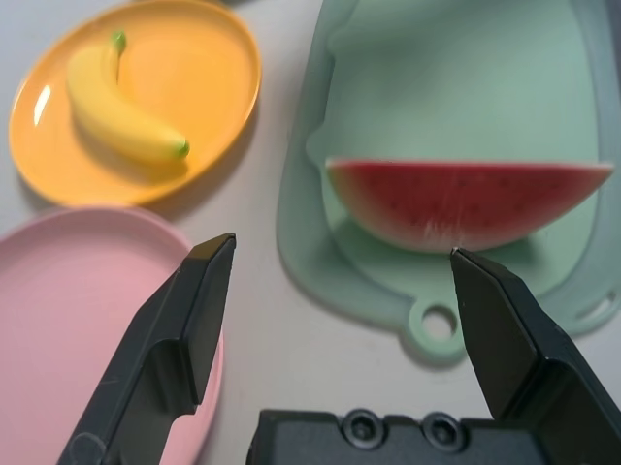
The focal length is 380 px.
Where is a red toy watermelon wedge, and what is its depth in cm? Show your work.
Pixel: (457, 198)
Endpoints: (344, 204), (573, 209)
Size in the image = sqrt((573 - 344)^2 + (209 - 204)^2) = 229 px
Real size: about 10.9 cm
Distance from the camera = focal length * real size / size in the image = 380 * 10.9 / 229 = 18.1 cm
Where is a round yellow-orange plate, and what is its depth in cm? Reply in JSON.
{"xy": [218, 86], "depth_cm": 30.5}
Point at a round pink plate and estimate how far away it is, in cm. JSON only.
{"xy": [86, 319], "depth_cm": 25.1}
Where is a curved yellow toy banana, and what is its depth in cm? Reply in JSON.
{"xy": [116, 111], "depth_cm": 28.5}
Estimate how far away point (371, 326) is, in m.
0.225
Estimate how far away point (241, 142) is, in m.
0.290
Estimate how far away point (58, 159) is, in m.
0.306
